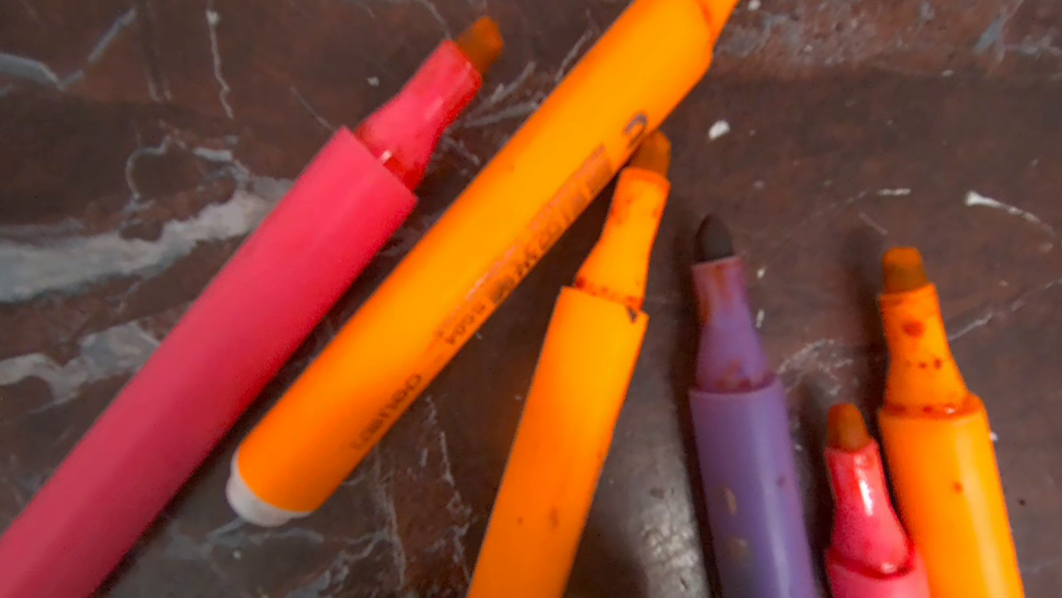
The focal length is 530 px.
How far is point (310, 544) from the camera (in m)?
0.095
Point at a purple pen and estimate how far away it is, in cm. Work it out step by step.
Location: (758, 527)
Endpoints: (709, 531), (803, 513)
Apparent span = sqrt((803 - 709)^2 + (531 - 513)^2) = 96 px
True span ≈ 1.5 cm
Distance = focal length * true span / apparent span = 530 * 1.5 / 96 = 8.3 cm
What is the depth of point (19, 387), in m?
0.090
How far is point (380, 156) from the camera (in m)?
0.078
